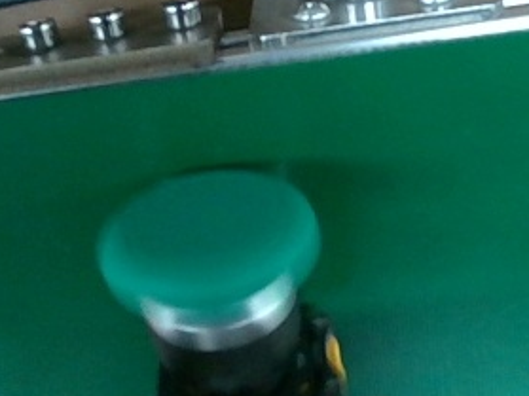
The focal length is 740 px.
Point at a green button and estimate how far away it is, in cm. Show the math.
Position in the image: (201, 239)
Opposite edges: (99, 244), (319, 244)
Apparent size = 319 - 99 = 220 px
Actual size: about 4.2 cm
Depth = focal length * actual size / apparent size = 740 * 4.2 / 220 = 14.1 cm
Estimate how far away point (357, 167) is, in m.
0.148
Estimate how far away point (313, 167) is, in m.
0.148
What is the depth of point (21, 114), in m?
0.141
